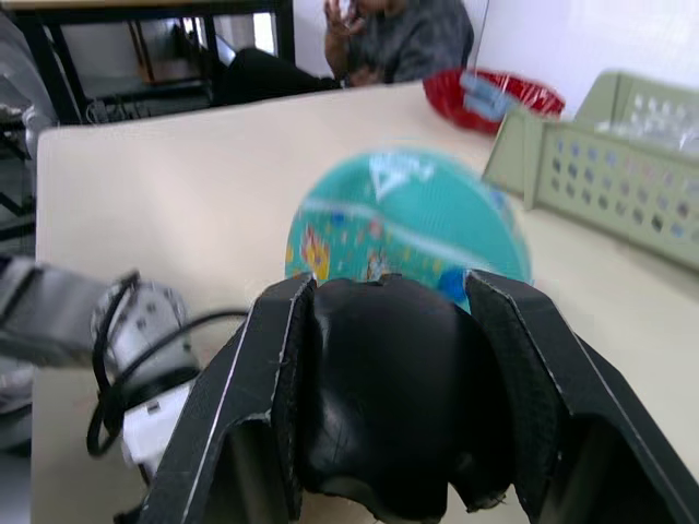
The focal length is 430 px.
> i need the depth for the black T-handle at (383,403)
7 cm
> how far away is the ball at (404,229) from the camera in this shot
25 cm
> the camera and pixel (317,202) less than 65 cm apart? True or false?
True
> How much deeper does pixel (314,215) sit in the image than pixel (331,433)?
22 cm
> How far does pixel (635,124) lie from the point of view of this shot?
57 cm
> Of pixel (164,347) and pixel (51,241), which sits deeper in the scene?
Pixel (51,241)
